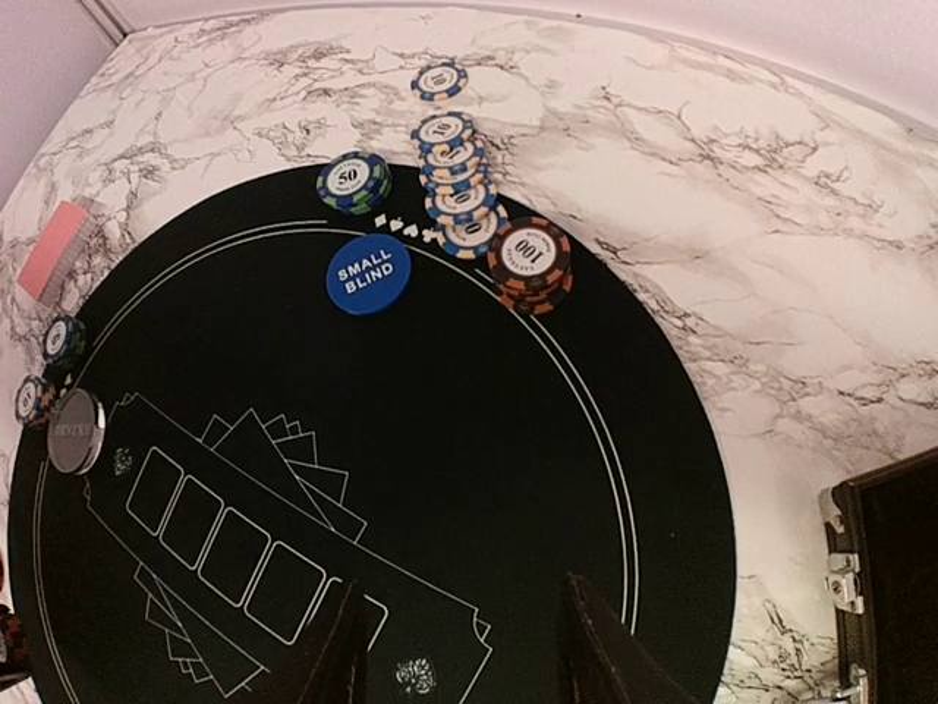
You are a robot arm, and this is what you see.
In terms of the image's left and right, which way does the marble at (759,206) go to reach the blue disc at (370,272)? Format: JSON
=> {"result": "left"}
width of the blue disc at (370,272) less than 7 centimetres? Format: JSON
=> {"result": true}
